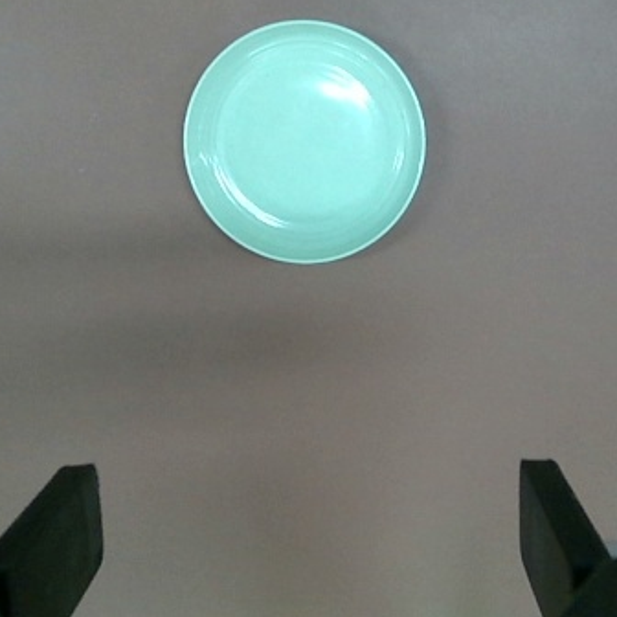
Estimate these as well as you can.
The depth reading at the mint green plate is 60.2cm.
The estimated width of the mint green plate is 19.7cm.
